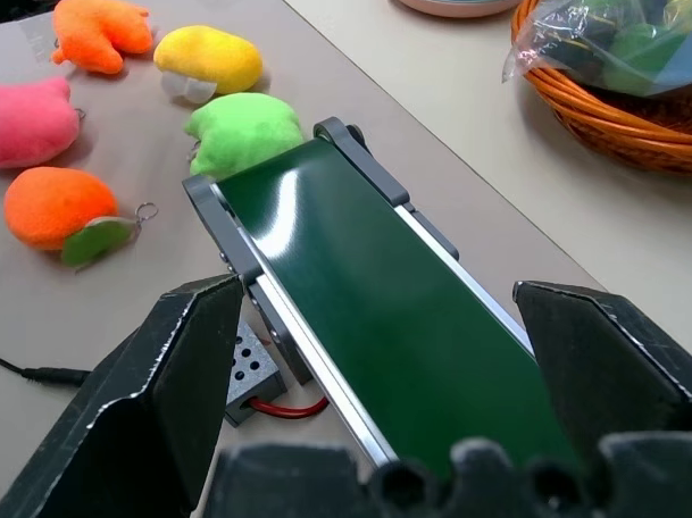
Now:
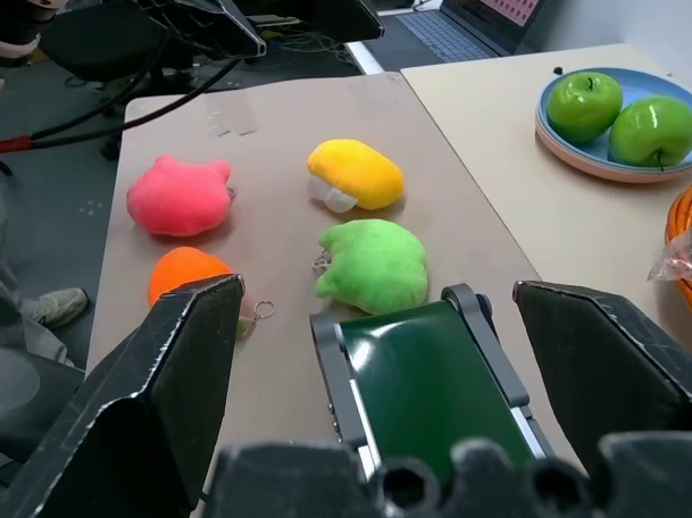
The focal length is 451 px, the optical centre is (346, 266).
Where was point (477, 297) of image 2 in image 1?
[348, 127]
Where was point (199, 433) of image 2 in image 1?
on the gripper
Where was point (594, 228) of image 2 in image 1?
[455, 62]
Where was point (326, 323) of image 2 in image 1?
[201, 183]
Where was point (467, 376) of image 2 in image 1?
[350, 193]
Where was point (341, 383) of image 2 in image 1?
[228, 231]
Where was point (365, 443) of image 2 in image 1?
[262, 273]
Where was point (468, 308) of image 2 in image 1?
[339, 135]
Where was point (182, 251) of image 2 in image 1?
[37, 172]
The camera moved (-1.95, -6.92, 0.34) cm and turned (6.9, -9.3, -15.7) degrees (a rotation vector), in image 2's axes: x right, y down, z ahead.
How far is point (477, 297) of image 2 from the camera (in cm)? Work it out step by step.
In image 1: (348, 127)
Lens distortion: small
Corrected for the turn = (348, 127) rotated by (-6.9, 9.3, 15.7) degrees = (450, 197)
Disparity in y = 197 - 297 = -100 px
Pixels from centre = 197 - 266 = -69 px
Depth = (focal length * move down - pixels from centre * move ahead) / disparity = (451 * (-6.92) - (-69) * 0.34) / (-100) = (-3120.92 - (-23.46)) / (-100) = -3097.46 / (-100) = 31.0 cm
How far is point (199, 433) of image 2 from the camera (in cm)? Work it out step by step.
In image 1: it moves with the camera, so can't triangulate
Depth by eye: about 7.2 cm
